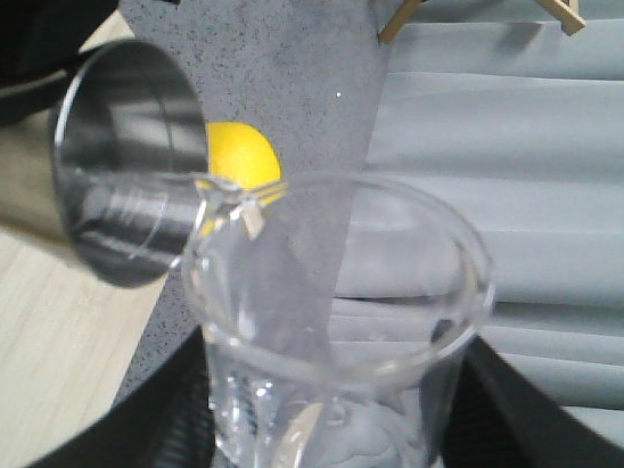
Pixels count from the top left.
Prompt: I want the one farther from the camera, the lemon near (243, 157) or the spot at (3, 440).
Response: The lemon near (243, 157)

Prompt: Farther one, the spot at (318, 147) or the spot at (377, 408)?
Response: The spot at (318, 147)

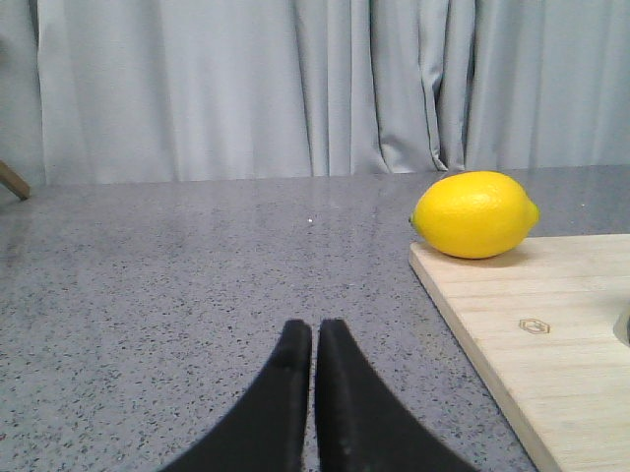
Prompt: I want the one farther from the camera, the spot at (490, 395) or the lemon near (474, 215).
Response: The lemon near (474, 215)

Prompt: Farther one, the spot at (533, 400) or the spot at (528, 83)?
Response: The spot at (528, 83)

